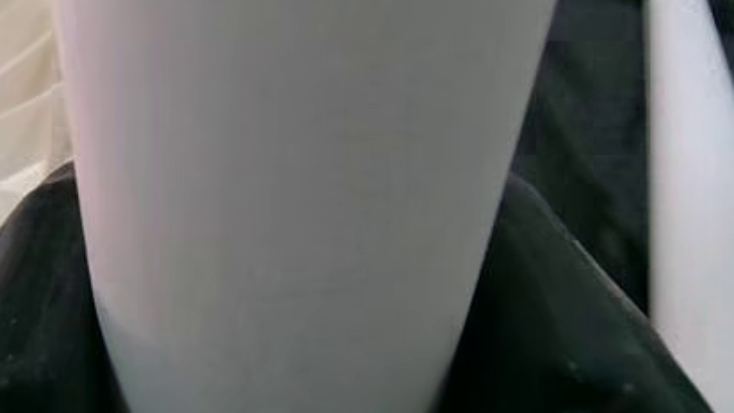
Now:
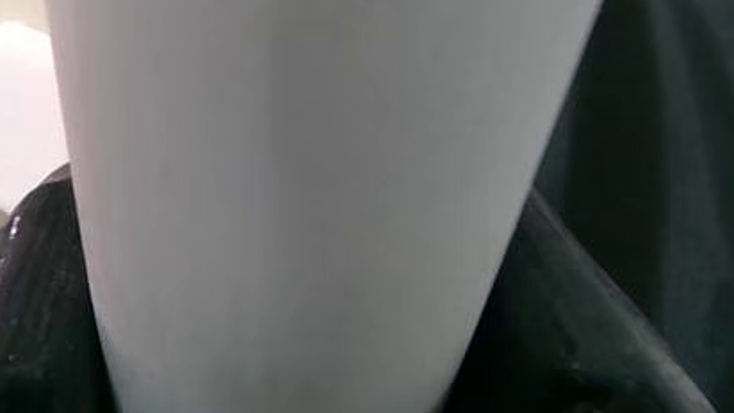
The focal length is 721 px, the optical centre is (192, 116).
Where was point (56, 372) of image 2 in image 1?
on the gripper
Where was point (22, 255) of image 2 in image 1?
on the gripper
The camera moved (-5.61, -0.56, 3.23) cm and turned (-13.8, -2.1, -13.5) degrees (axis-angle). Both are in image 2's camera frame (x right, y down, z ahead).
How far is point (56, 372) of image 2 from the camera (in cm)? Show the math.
Match in image 1: it moves with the camera, so can't triangulate
Estimated depth ≈ 5.4 cm
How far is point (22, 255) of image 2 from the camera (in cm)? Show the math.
Match in image 1: it moves with the camera, so can't triangulate
Estimated depth ≈ 6.3 cm
